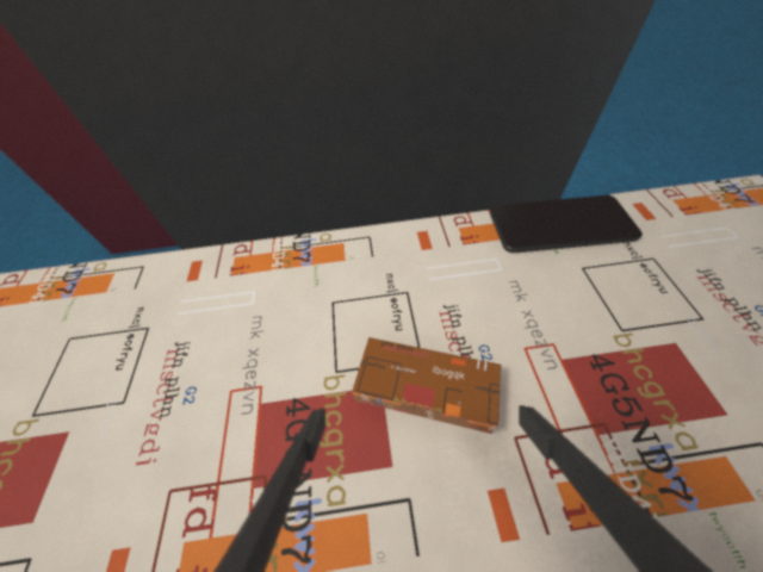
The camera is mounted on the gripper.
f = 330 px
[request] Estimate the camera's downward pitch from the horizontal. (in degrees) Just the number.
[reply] 54
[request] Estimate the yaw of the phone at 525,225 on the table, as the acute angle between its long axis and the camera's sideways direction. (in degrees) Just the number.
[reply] 5
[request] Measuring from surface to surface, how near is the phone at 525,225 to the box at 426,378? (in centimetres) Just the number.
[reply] 13.7
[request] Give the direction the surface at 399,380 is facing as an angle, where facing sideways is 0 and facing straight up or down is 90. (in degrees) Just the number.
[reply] 90
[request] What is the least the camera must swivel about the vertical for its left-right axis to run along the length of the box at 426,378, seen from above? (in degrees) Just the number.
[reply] 14
